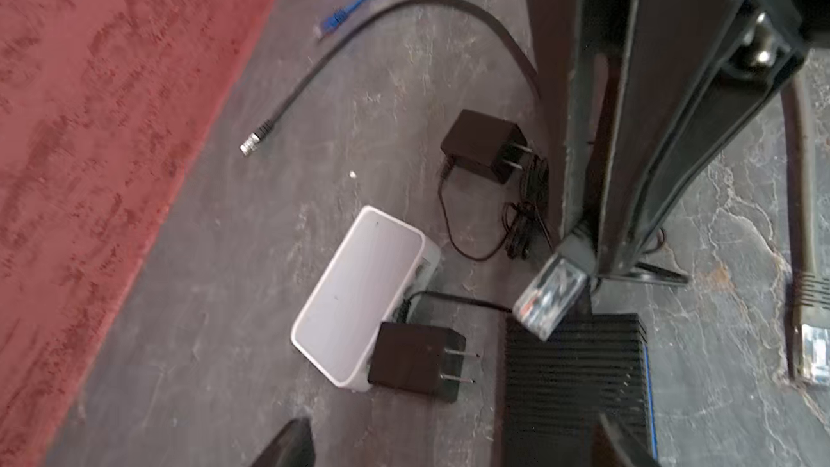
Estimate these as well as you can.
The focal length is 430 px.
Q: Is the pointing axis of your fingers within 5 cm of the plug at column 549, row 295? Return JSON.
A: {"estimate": true}
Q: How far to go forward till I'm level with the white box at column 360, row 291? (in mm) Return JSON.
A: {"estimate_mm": 173}
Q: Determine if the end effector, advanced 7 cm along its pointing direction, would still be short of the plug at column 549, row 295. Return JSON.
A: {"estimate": false}
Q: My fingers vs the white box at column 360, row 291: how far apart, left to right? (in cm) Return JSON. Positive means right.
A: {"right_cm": -5.9}
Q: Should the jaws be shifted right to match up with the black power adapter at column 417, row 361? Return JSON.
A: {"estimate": false}
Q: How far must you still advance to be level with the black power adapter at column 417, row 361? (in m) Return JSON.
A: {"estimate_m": 0.118}
